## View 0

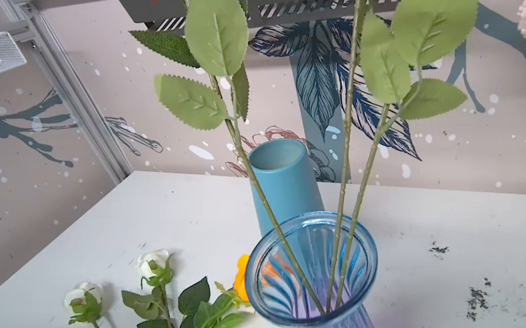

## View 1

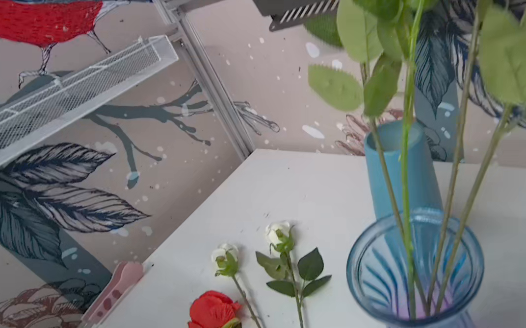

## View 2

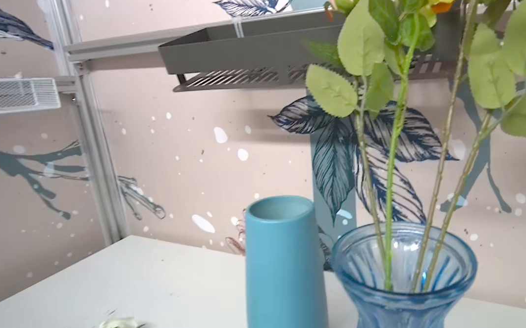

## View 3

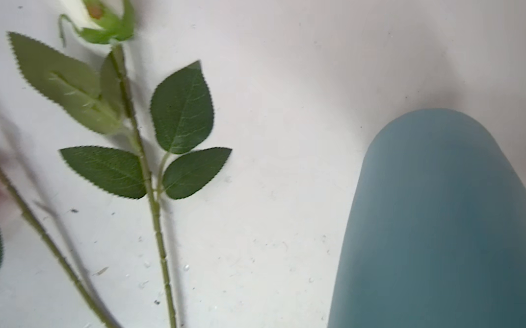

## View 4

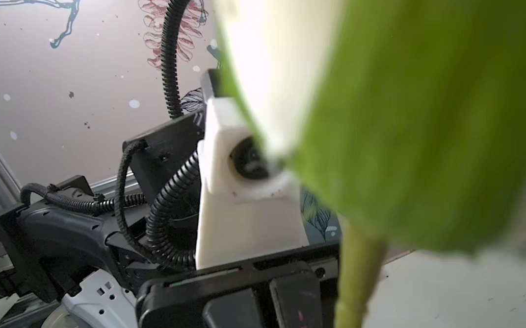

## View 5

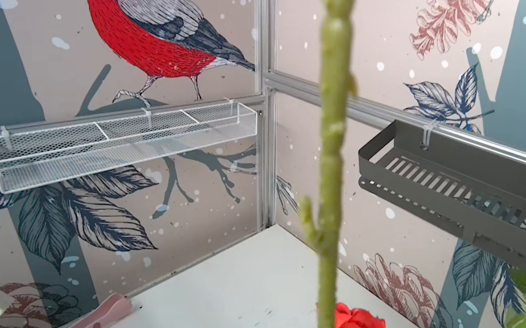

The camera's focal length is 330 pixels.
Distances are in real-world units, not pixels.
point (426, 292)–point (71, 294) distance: 76 cm.
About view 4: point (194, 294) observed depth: 14 cm.
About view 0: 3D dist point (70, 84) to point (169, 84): 74 cm.
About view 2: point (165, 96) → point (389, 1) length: 58 cm.
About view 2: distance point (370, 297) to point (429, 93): 38 cm.
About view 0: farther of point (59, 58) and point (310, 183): Point (59, 58).
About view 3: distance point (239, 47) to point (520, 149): 28 cm.
